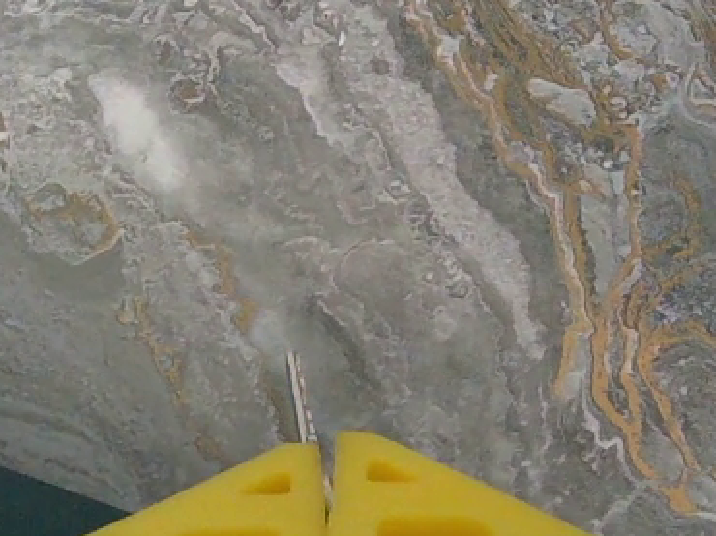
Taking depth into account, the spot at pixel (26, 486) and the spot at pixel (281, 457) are 3.5 inches apart.
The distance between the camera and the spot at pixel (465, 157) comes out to 6.7 inches.
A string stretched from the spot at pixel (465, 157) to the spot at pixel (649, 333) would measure 2.2 inches.
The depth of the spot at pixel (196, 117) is 6.7 inches.
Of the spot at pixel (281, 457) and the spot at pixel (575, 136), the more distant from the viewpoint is the spot at pixel (575, 136).
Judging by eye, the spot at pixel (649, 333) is 6.6 inches from the camera.
